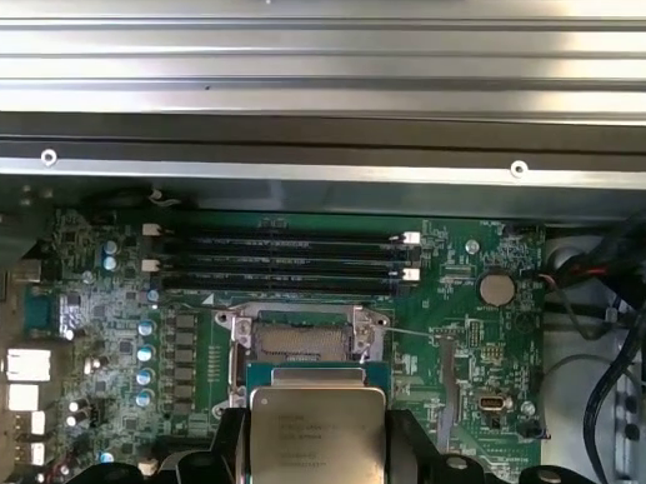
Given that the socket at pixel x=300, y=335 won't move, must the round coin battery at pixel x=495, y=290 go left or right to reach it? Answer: left
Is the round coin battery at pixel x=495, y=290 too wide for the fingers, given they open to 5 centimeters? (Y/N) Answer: N
